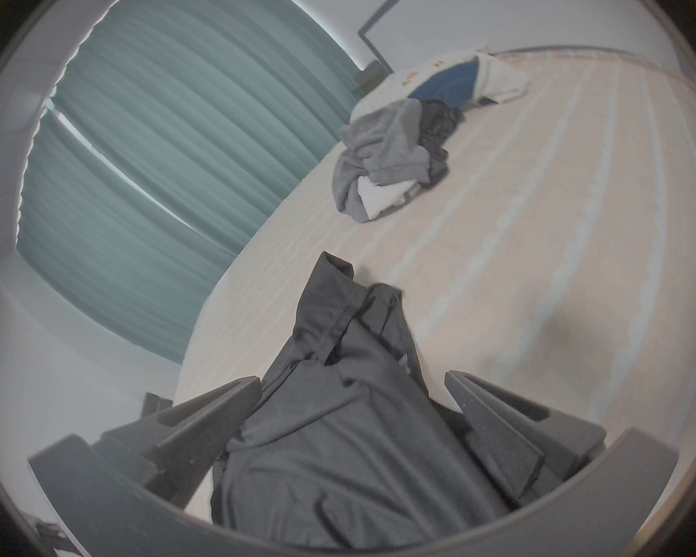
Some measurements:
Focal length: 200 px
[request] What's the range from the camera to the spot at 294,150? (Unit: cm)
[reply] 125.3 cm.
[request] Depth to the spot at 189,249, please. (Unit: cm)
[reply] 133.7 cm.
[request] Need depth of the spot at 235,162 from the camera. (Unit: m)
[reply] 1.158 m.
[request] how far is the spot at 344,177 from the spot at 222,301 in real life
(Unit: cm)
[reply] 81.0 cm.
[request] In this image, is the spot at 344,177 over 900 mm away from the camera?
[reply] Nope.
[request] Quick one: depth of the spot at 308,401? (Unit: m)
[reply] 0.218 m.
